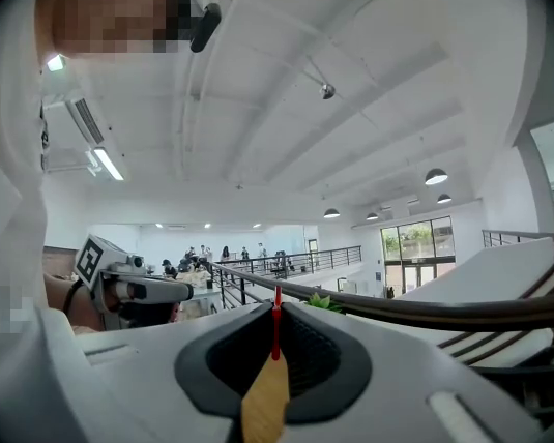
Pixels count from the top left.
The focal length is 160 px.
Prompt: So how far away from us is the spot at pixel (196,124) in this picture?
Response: 8 feet.

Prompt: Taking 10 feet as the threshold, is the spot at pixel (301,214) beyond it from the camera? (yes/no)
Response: Yes.

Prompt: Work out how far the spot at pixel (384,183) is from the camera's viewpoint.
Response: 18 feet.

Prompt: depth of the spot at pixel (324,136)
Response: 11 feet.

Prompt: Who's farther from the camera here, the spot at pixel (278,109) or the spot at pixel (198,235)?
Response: The spot at pixel (198,235).

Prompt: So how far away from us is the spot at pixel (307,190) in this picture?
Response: 20 feet.

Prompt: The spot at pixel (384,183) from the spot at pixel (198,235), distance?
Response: 25 feet.

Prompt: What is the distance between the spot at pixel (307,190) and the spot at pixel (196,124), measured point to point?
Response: 15 feet.

